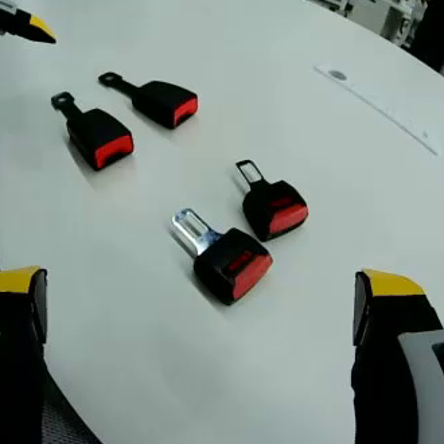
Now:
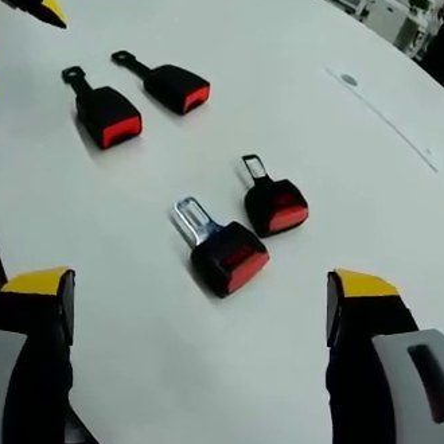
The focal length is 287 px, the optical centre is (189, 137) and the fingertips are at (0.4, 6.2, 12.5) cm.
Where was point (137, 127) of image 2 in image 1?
[129, 145]
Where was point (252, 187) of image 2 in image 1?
[248, 192]
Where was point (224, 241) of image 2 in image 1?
[225, 248]
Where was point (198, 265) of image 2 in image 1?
[201, 275]
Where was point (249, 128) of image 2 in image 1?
[242, 134]
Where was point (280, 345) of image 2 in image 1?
[291, 345]
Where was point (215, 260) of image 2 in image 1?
[218, 268]
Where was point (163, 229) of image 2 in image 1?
[163, 242]
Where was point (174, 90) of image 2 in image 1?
[163, 105]
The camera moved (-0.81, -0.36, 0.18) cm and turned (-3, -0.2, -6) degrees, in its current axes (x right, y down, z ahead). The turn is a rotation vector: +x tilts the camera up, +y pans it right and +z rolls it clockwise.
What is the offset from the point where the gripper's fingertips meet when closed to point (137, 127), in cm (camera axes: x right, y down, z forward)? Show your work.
In image 1: (129, 145)
Lens distortion: small
With the camera's turn undone = (129, 145) rotated by (3, 0.2, 6) degrees = (130, 124)
Shift in x = 130 - 137 = -7 px, too small to triangulate
Depth ≈ 29.2 cm
Right of the camera = (x - centre x) × depth / focal length = (137 - 189) × 29.2 / 287 = -5.3 cm
Down from the camera = (y - centre y) × depth / focal length = (127 - 137) × 29.2 / 287 = -1.0 cm
From the fingertips = (right, down, depth) - fingertips = (-5.3, -1.0, 29.2) - (0.4, 6.2, 12.5) = (-5.7, -7.2, 16.7) cm
Between the fingers? no
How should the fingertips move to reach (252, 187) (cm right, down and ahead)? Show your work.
In image 1: (248, 192)
Lens distortion: small
With the camera's turn undone = (248, 192) rotated by (3, 0.2, 6) degrees = (243, 182)
Shift in x = 243 - 252 = -9 px, too small to triangulate
Depth ≈ 26.8 cm
Right of the camera ≈ 6.1 cm
Down from the camera ≈ 4.9 cm
From the fingertips = (right, down, depth) - fingertips = (6.1, 4.9, 26.8) - (0.4, 6.2, 12.5) = (5.7, -1.3, 14.3) cm
Between the fingers? no
